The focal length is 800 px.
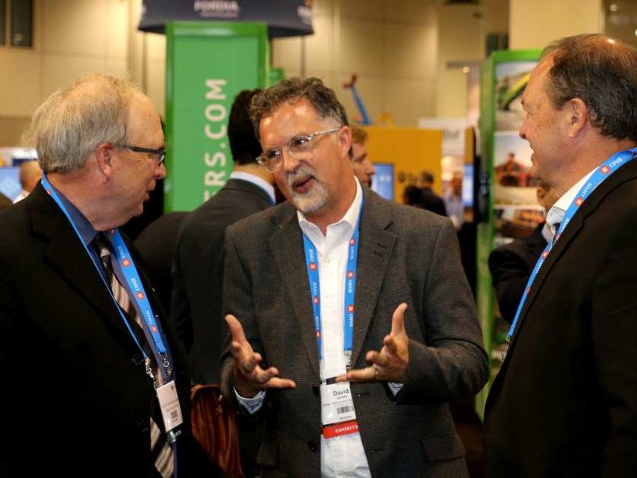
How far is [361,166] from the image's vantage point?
439 cm

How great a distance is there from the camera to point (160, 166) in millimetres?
2198

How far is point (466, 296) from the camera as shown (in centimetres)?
226

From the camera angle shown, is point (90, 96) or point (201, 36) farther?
point (201, 36)

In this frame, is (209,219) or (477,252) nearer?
(209,219)

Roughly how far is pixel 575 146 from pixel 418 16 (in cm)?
1752

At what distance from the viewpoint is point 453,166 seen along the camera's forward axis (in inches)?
624

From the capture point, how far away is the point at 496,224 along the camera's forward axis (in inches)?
232

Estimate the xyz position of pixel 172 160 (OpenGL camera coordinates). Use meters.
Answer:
(-0.89, 0.48, -4.89)

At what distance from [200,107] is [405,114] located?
1433cm

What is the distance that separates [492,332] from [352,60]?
12.9 meters

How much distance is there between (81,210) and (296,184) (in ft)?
2.08

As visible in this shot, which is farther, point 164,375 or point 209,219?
point 209,219

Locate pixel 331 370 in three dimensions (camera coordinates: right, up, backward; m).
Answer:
(0.04, -0.36, -2.18)

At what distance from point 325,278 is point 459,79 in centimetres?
1817

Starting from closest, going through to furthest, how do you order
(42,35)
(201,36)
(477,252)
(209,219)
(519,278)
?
(209,219), (519,278), (201,36), (477,252), (42,35)

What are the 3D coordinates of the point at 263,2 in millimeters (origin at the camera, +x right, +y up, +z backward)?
(-413, 1766, -6005)

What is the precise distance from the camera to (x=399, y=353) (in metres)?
1.97

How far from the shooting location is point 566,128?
1873 mm

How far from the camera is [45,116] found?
2.00 meters

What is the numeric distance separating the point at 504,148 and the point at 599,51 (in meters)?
4.04

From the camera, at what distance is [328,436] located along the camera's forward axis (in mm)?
2168

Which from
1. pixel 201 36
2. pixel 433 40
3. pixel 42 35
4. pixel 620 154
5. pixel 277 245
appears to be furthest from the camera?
pixel 433 40
